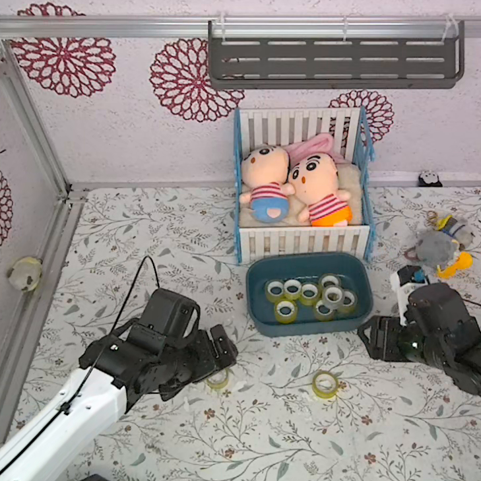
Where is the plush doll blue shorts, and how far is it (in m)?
(266, 173), 1.082 m
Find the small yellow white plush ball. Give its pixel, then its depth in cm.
(26, 272), 104.7 cm
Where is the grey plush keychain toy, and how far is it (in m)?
(433, 247), 1.036 m
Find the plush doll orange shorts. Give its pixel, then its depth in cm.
(315, 183), 104.1 cm
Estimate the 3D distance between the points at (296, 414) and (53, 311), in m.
0.540
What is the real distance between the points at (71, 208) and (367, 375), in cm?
81.5
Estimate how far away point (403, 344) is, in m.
0.728
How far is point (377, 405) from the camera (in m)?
0.890
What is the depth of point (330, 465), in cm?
82.5
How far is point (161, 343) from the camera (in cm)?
62.4
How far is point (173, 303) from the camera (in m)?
0.634
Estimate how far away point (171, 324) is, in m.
0.644
